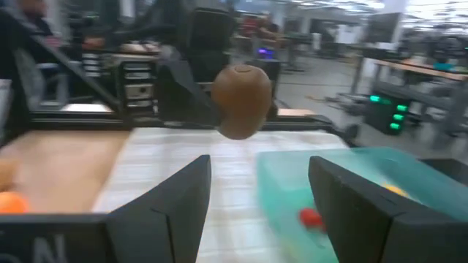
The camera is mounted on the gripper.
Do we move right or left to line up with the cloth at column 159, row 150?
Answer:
I'd say left.
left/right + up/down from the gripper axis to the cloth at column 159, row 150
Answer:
Go 15.4cm left and 14.4cm down.
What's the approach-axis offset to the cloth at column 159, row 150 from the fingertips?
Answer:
About 32.3cm.
